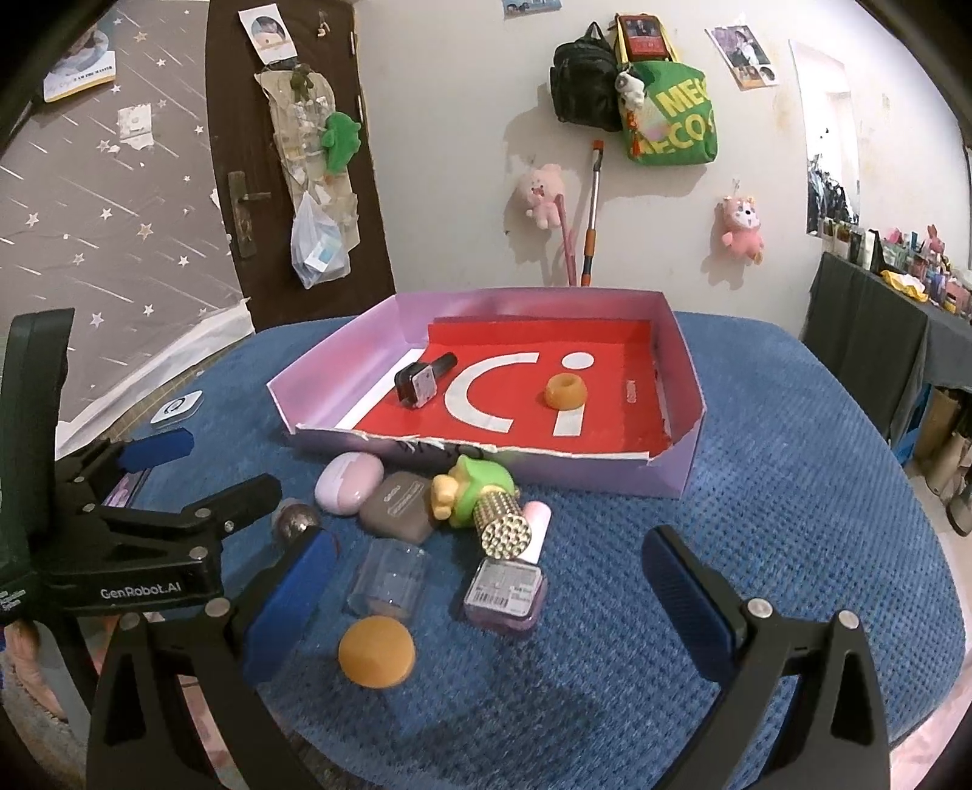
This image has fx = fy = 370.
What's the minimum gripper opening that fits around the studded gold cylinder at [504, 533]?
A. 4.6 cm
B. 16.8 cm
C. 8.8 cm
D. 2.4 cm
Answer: D. 2.4 cm
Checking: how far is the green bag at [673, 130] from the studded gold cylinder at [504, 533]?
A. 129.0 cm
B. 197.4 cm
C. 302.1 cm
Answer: A. 129.0 cm
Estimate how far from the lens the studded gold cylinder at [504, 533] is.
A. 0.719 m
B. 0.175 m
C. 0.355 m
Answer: B. 0.175 m
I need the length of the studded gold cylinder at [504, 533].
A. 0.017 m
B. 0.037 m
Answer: B. 0.037 m
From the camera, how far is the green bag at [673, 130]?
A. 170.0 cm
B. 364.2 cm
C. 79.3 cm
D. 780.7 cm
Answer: C. 79.3 cm
